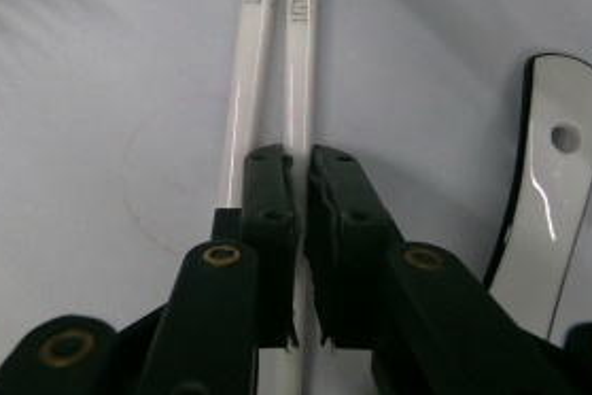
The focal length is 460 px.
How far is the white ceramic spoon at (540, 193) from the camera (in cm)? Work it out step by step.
Real size ≈ 1.4 cm
Endpoints: (512, 188), (585, 202)
Size in pixels = √((585 − 512)² + (202 − 188)²) = 74 px
Distance from the camera = focal length × real size / size in pixels = 460 × 1.4 / 74 = 8.7 cm
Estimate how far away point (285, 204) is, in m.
0.071
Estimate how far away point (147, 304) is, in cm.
11.1
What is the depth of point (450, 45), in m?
0.104
